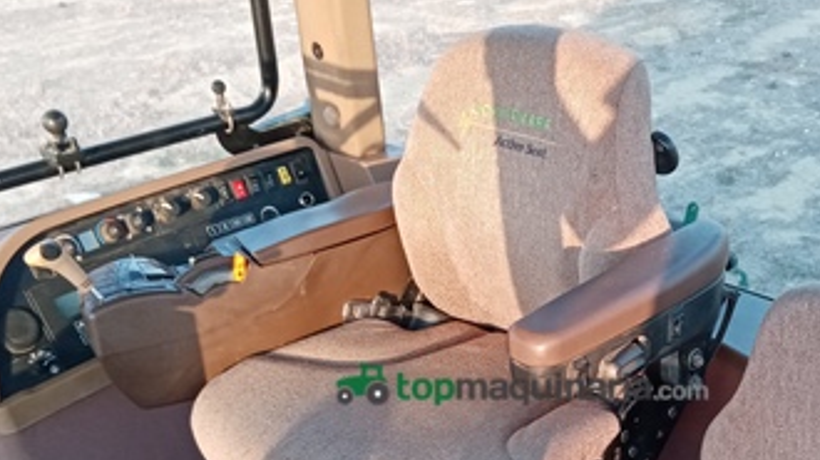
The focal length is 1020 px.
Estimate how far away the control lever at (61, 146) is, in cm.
157.0
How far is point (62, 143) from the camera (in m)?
1.55
